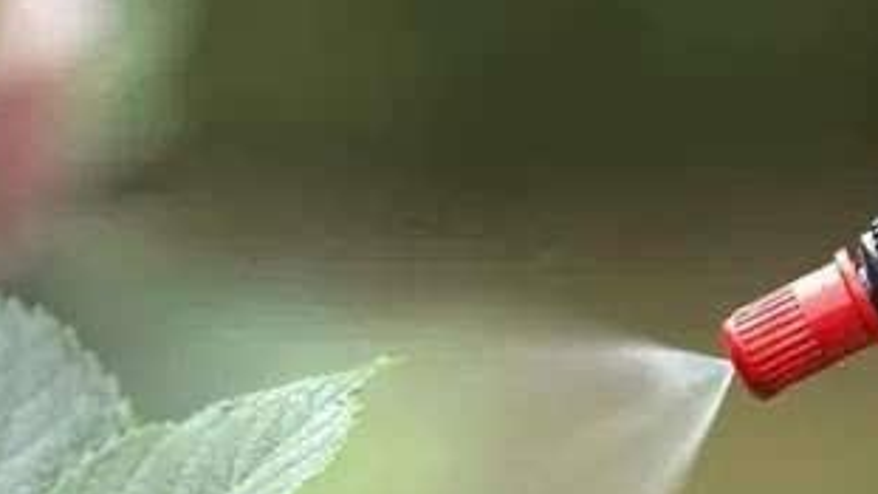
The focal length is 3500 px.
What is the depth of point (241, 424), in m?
0.49
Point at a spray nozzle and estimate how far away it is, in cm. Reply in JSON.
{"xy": [803, 328], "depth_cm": 55.6}
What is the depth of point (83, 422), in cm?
54.2
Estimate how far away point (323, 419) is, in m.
0.48
